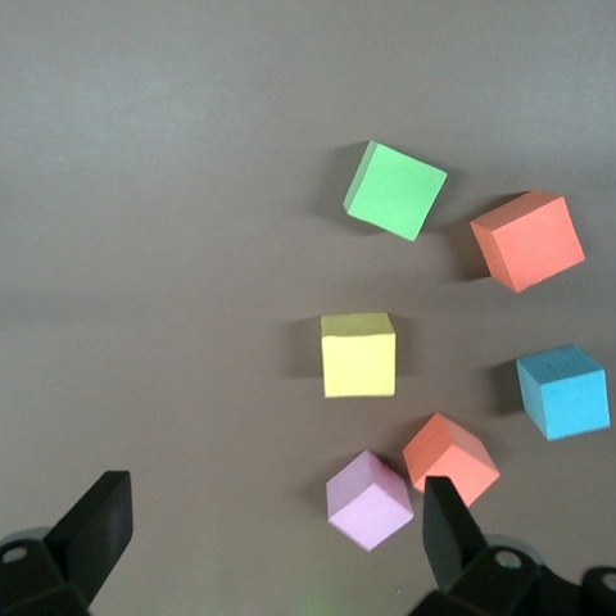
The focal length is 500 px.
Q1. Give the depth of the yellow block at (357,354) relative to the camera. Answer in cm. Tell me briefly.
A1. Estimated at 44.2cm.

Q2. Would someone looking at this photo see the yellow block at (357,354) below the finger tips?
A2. No.

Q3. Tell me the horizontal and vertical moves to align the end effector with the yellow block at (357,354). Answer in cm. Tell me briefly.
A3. 5.2cm right and 0.1cm up in the gripper frame.

